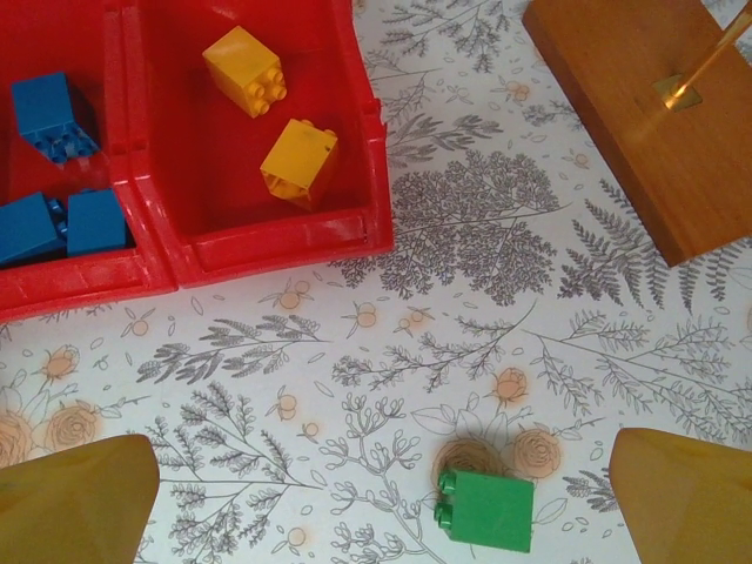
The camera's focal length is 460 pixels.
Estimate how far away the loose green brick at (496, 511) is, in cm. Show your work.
Physical size ≈ 4.7 cm
Endpoints: (437, 503), (532, 517)
Size in pixels = √((532 - 437)² + (517 - 503)²) = 96 px
Depth = focal length × physical size / size in pixels = 460 × 4.7 / 96 = 22.5 cm
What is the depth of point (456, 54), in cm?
33.4
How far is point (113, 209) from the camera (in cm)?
25.4
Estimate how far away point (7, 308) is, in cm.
23.8
